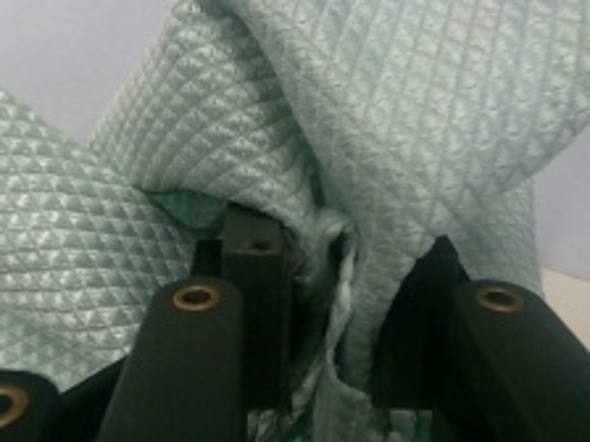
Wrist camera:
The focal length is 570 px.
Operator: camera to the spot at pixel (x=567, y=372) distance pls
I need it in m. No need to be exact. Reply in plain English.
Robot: The depth is 0.06 m.
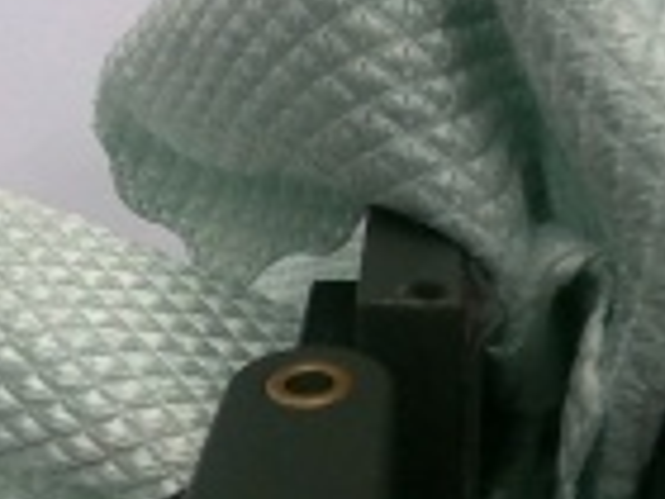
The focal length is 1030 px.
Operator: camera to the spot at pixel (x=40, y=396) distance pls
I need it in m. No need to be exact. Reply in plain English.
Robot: The depth is 0.10 m.
